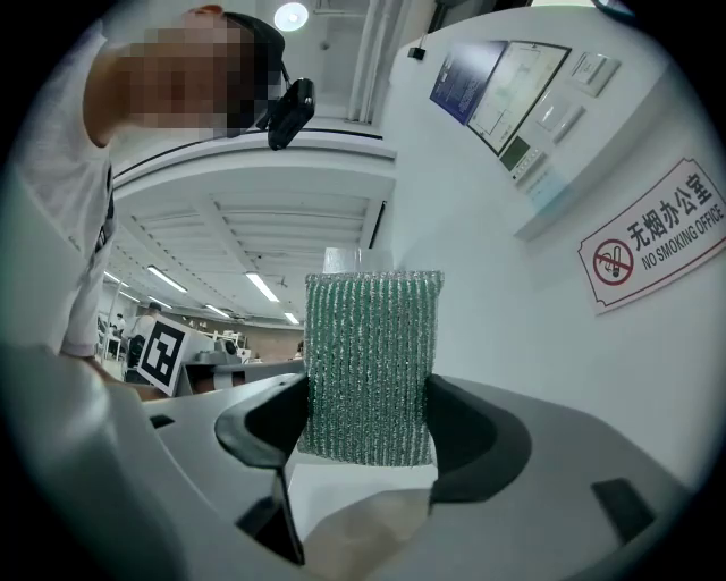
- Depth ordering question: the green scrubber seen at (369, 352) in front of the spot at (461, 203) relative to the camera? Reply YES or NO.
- YES
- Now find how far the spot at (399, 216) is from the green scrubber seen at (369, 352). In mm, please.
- ~1142 millimeters
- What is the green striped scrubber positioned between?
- The two black gripper fingers.
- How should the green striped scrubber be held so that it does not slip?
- Grip it gently but firmly by its sides.
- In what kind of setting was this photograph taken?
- It was taken indoors in an office-like space with white walls and ceiling lights.
